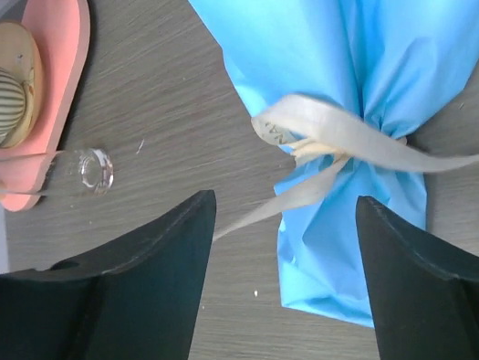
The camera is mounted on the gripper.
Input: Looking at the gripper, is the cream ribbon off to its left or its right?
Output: right
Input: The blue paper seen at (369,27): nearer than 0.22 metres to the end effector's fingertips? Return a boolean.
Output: true
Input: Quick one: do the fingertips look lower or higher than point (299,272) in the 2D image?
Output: higher
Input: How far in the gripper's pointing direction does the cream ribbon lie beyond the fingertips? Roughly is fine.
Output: 0.08 metres
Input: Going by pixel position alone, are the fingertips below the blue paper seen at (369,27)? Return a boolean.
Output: true
